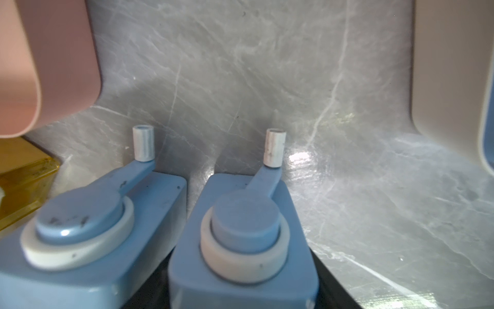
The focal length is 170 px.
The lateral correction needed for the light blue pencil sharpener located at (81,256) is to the left.
